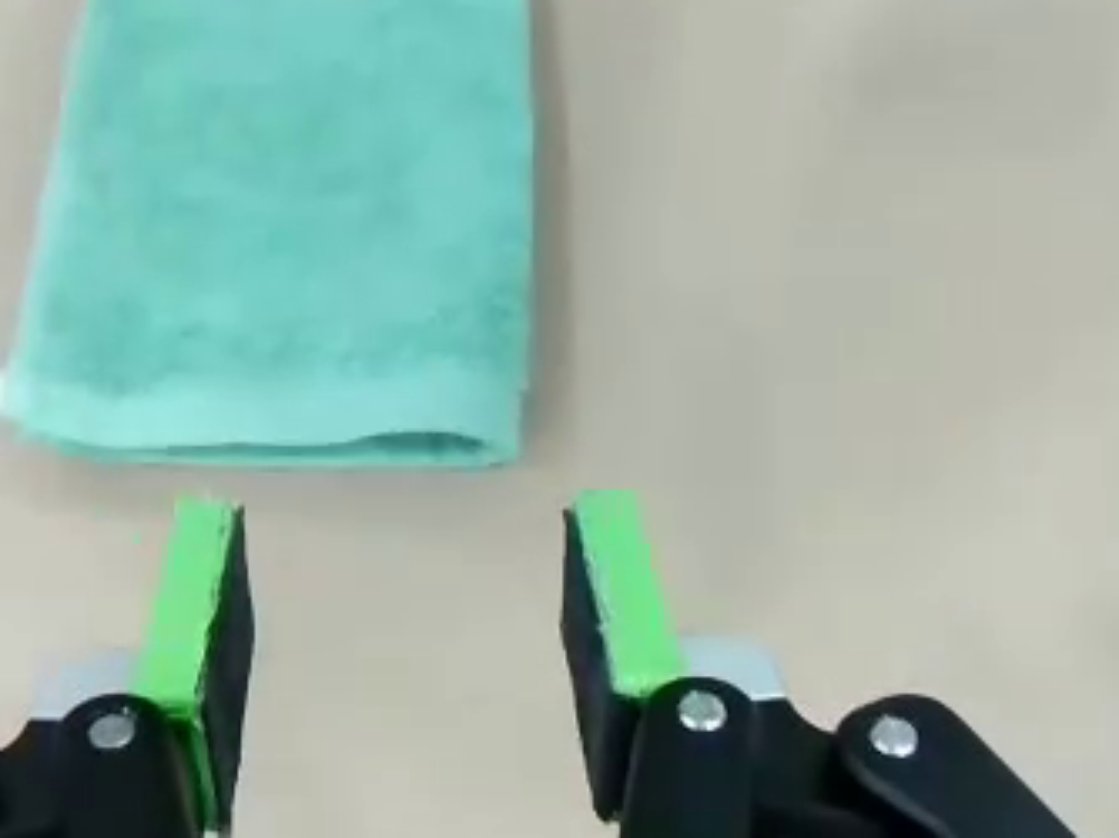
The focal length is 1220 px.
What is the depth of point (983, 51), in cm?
40.0
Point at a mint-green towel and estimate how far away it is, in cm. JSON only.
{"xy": [279, 273], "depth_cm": 39.7}
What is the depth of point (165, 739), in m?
0.10
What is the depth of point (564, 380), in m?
0.37
